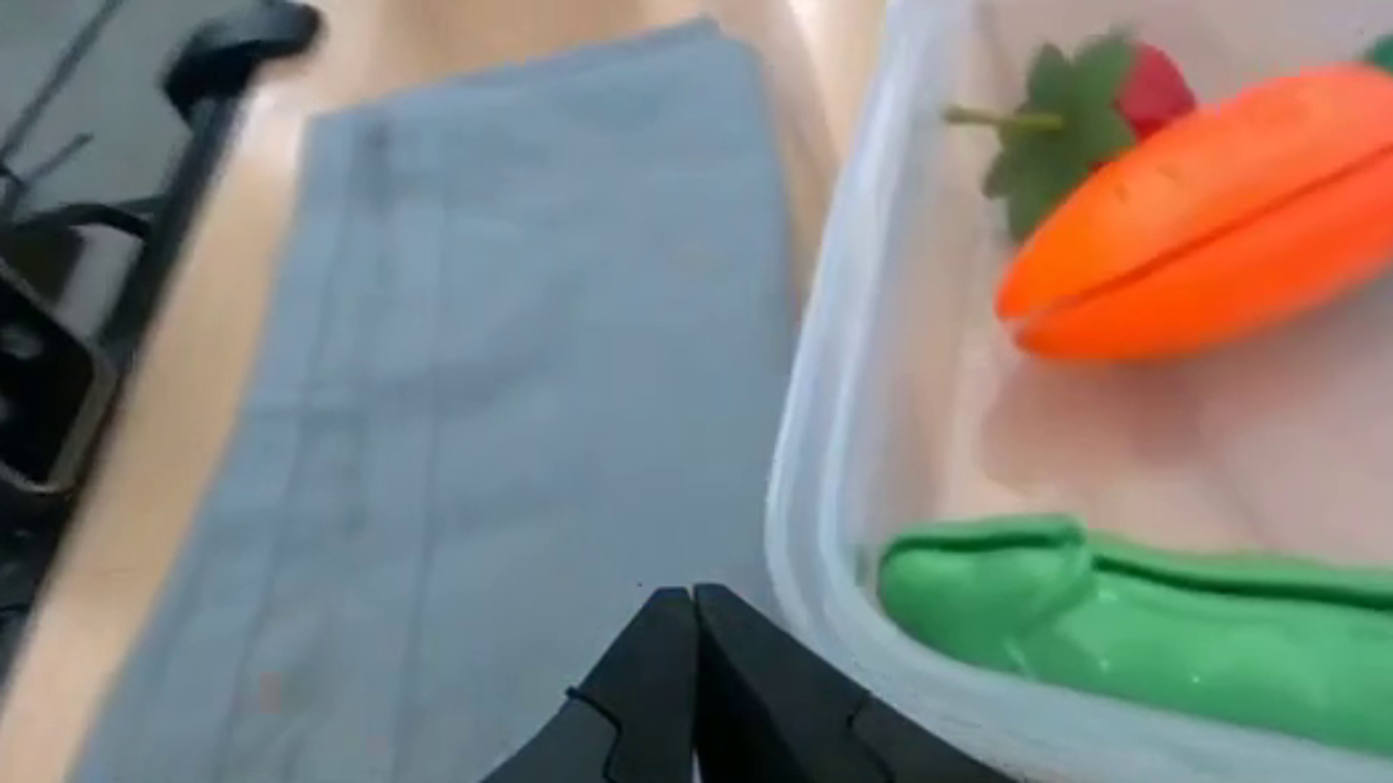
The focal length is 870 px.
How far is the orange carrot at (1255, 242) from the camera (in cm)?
13.7
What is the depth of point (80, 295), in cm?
21.7
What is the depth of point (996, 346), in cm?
15.8
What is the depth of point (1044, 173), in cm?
16.3
